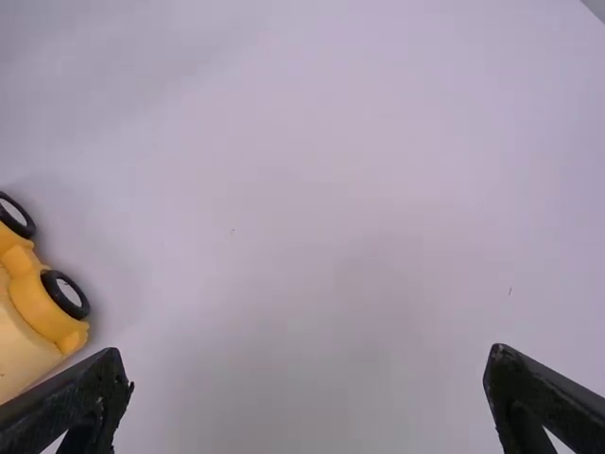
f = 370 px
[request] Does the dark wheel at (63, 290) lie left or right of the jaws?
[reply] left
[request] Lateral offset direction of the car relative to the TCP: left or right?
[reply] left
